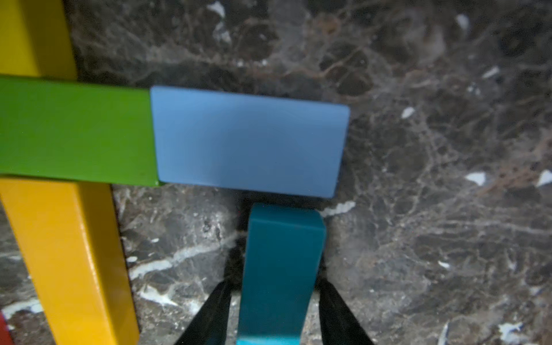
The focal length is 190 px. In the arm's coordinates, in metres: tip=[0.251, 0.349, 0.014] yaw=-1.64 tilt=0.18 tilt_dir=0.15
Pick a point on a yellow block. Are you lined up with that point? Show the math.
Yellow block: pixel (60, 214)
Spot straight below the gripper: (274, 286)
Error right in the image ≈ -0.078 m
Error up in the image ≈ 0.043 m
Image right, in the arm's axes = (cos(yaw), sin(yaw)) = (cos(-1.64), sin(-1.64)) = (-0.069, -0.998)
Image up, in the arm's axes = (-sin(yaw), cos(yaw)) = (0.998, -0.069)
Move = error right × image right + error up × image up = -0.078 × (-0.069, -0.998) + 0.043 × (0.998, -0.069) = (0.048, 0.075) m
Goal = tip + move = (0.251, 0.349) + (0.048, 0.075) = (0.299, 0.424) m
Length of the move = √(0.048² + 0.075²) = 0.089 m
Lined up (within 0.02 m)? 0.089 ≥ 0.02, so no
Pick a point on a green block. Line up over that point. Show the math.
Green block: pixel (77, 131)
Spot straight below the gripper: (274, 286)
Error right in the image ≈ -0.061 m
Error up in the image ≈ 0.071 m
Image right, in the arm's axes = (cos(yaw), sin(yaw)) = (cos(-1.64), sin(-1.64)) = (-0.069, -0.998)
Image up, in the arm's axes = (-sin(yaw), cos(yaw)) = (0.998, -0.069)
Move = error right × image right + error up × image up = -0.061 × (-0.069, -0.998) + 0.071 × (0.998, -0.069) = (0.075, 0.056) m
Goal = tip + move = (0.251, 0.349) + (0.075, 0.056) = (0.326, 0.405) m
Length of the move = √(0.075² + 0.056²) = 0.094 m
Lined up to begin with (within 0.02 m)? 0.094 ≥ 0.02, so no
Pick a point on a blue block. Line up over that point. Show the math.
Blue block: pixel (233, 140)
Spot straight below the gripper: (274, 286)
Error right in the image ≈ -0.013 m
Error up in the image ≈ 0.068 m
Image right, in the arm's axes = (cos(yaw), sin(yaw)) = (cos(-1.64), sin(-1.64)) = (-0.069, -0.998)
Image up, in the arm's axes = (-sin(yaw), cos(yaw)) = (0.998, -0.069)
Move = error right × image right + error up × image up = -0.013 × (-0.069, -0.998) + 0.068 × (0.998, -0.069) = (0.069, 0.008) m
Goal = tip + move = (0.251, 0.349) + (0.069, 0.008) = (0.320, 0.357) m
Length of the move = √(0.069² + 0.008²) = 0.069 m
Lined up to begin with (within 0.02 m)? 0.069 ≥ 0.02, so no
